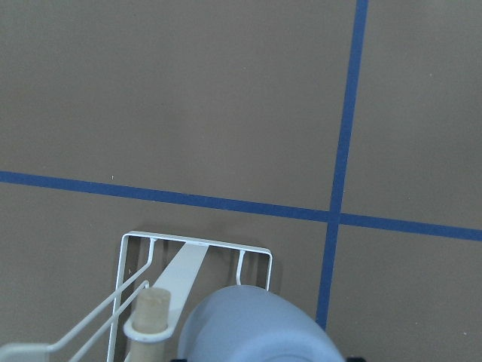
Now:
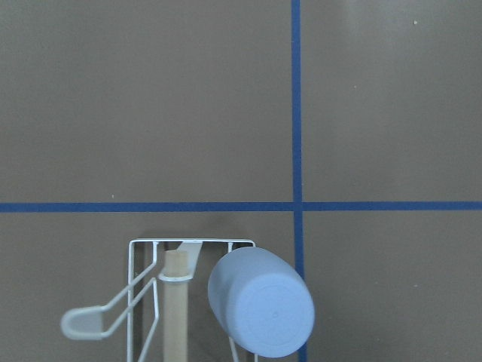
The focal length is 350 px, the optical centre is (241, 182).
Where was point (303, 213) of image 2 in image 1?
[340, 226]
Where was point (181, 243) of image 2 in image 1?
[183, 244]
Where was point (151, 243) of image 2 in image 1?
[148, 239]
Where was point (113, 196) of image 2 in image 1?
[111, 176]
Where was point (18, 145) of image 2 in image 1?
[7, 101]
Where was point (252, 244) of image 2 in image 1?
[269, 256]
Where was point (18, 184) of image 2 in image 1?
[3, 148]
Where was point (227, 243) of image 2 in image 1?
[238, 251]
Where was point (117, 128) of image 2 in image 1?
[124, 94]
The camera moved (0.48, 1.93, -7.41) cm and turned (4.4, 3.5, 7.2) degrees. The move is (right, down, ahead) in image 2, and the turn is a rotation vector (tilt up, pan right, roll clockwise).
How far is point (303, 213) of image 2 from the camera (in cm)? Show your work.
In image 1: (340, 226)
Lens distortion: small
Corrected for the turn = (340, 226) rotated by (-4.4, -3.5, -7.2) degrees = (325, 241)
Shift in y = 241 - 213 = 28 px
Pixels from centre = 241 - 182 = 59 px
Depth = (focal length · move down - pixels from centre · move ahead) / shift = (350 · 1.93 - 59 · (-7.41)) / 28 = (675.5 - (-437.19)) / 28 = 1112.69 / 28 = 39.7 cm
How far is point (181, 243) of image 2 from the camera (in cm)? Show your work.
In image 1: (183, 244)
Lens distortion: small
Corrected for the turn = (183, 244) rotated by (-4.4, -3.5, -7.2) degrees = (170, 281)
Shift in y = 281 - 243 = 38 px
Pixels from centre = 281 - 182 = 99 px
Depth = (focal length · move down - pixels from centre · move ahead) / shift = (350 · 1.93 - 99 · (-7.41)) / 38 = (675.5 - (-733.59)) / 38 = 1409.09 / 38 = 37.1 cm
